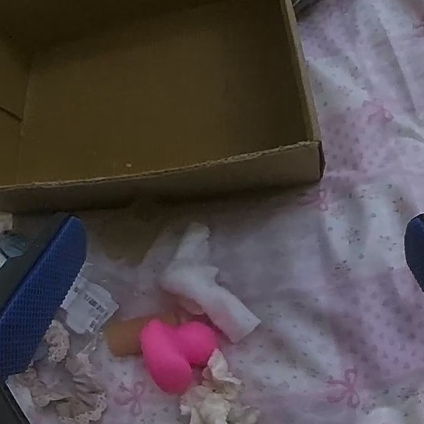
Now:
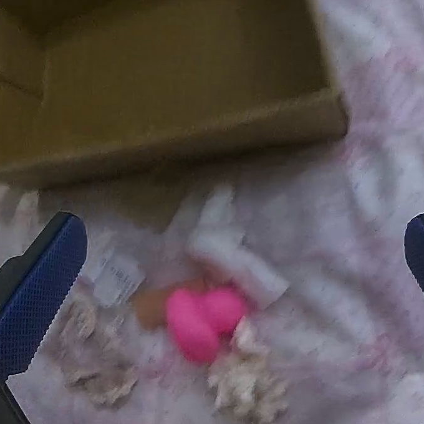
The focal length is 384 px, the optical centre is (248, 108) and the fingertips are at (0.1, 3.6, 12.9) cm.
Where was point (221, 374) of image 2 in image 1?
[194, 403]
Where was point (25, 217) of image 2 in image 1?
out of view
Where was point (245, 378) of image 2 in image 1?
[219, 406]
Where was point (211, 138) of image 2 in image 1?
[193, 177]
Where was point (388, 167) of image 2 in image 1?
[359, 212]
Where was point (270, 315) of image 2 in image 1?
[241, 348]
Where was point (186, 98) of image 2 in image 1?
[166, 137]
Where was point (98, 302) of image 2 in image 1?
[70, 328]
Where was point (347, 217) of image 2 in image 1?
[319, 259]
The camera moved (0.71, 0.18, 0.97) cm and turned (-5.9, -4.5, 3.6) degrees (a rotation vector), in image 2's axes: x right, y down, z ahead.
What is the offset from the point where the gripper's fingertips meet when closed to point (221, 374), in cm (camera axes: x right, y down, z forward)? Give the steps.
Match in image 1: (194, 403)
Lens distortion: too large to triangulate
Estimated depth ~ 15.8 cm
Right of the camera ~ -1.3 cm
Down from the camera ~ 13.3 cm
From the fingertips = (right, down, depth) - fingertips = (-1.3, 13.3, 15.8) - (0.1, 3.6, 12.9) = (-1.4, 9.7, 2.9) cm
Is that point where the fingertips would close? no
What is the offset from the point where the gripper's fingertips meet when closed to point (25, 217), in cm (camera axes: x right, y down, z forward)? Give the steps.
Match in image 1: out of view, so can't triangulate
Estimated depth ~ 28.5 cm
Right of the camera ~ -19.5 cm
Down from the camera ~ 9.5 cm
From the fingertips = (right, down, depth) - fingertips = (-19.5, 9.5, 28.5) - (0.1, 3.6, 12.9) = (-19.6, 5.9, 15.6) cm
Is that point where the fingertips would close? no
